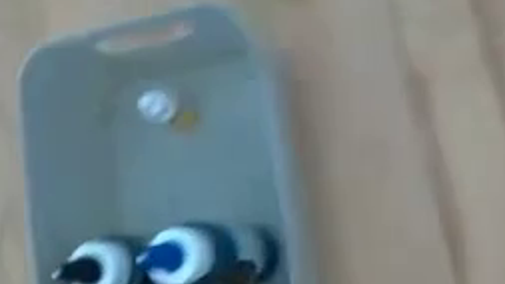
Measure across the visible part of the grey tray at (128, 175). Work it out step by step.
Actual span ~ 15.0 cm
Edge pixels: (30, 211), (298, 185)
Span in pixels = sqrt((298 - 30)**2 + (211 - 185)**2) = 269 px
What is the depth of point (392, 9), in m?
0.389
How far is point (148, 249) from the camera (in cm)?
31.1
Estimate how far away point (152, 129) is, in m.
0.419
